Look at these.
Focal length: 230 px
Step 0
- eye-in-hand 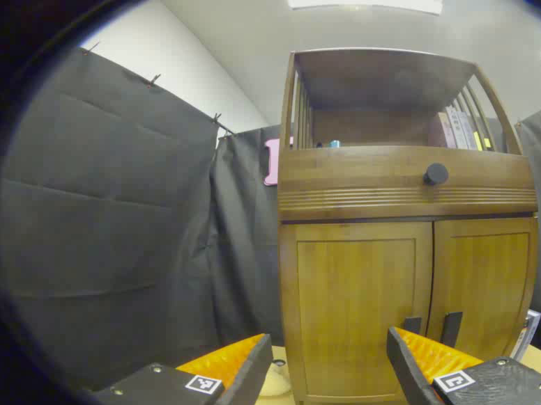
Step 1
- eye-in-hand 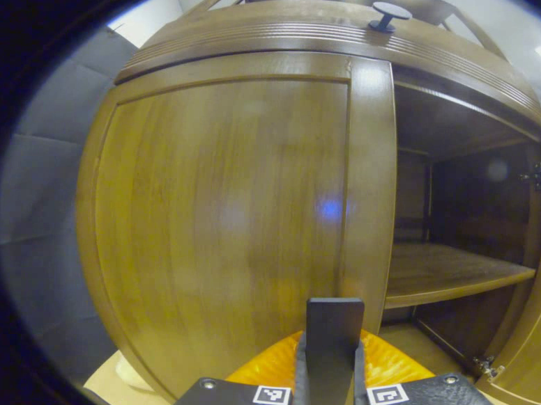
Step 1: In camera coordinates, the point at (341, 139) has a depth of 14.4 cm.
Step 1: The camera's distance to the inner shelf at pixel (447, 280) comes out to 17.0 cm.
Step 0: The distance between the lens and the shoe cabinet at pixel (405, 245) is 37.2 cm.
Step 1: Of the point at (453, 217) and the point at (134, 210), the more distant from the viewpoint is the point at (453, 217).
